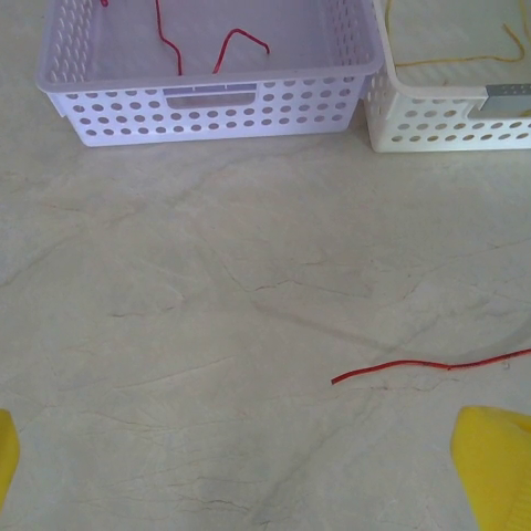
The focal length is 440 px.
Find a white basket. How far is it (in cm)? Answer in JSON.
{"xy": [270, 96], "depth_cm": 33.0}
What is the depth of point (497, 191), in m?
0.360
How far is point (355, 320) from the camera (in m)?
0.321
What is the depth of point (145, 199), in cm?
36.6
